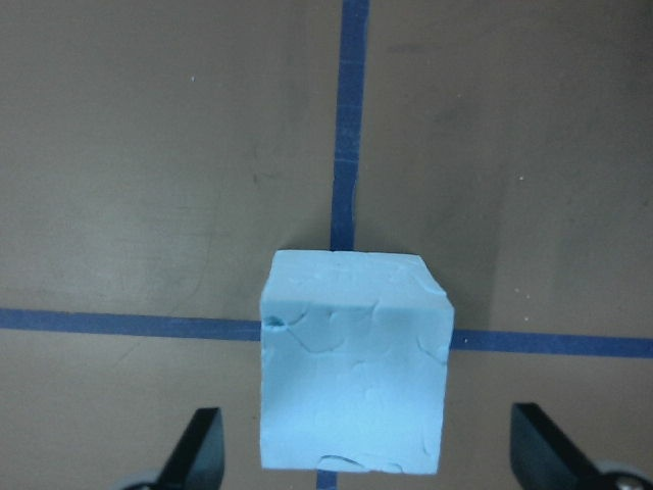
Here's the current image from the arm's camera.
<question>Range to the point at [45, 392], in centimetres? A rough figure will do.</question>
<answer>About 22cm</answer>
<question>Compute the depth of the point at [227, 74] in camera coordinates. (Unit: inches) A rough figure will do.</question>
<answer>About 7in</answer>
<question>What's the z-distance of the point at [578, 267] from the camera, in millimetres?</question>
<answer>About 203mm</answer>
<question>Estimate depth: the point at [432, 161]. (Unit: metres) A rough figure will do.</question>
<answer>About 0.19m</answer>
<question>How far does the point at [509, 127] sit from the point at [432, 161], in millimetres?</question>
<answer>About 33mm</answer>
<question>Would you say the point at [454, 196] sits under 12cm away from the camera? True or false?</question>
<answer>False</answer>
